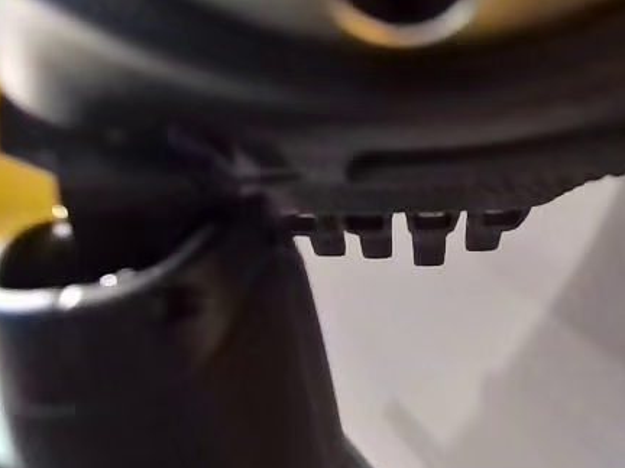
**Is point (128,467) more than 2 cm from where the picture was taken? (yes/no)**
yes

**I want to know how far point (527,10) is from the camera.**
I'd estimate 4.1 cm.

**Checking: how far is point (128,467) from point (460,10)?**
About 5.9 cm apart.

